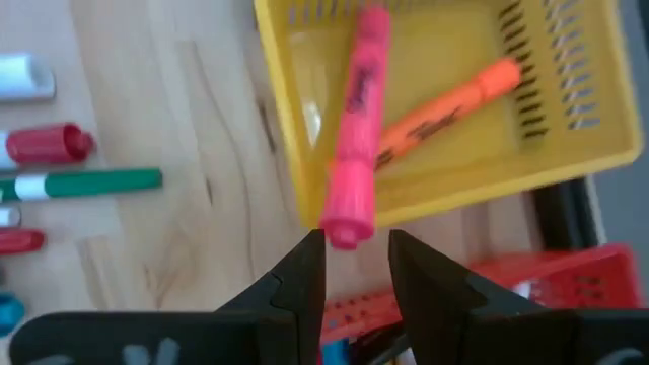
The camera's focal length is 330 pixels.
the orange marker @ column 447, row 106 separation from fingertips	4 inches.
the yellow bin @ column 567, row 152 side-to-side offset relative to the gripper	4 inches to the right.
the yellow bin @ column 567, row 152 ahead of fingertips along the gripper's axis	3 inches.
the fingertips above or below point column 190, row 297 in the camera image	Above.
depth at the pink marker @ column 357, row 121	5 inches.
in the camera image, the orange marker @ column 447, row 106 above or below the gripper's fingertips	Above.
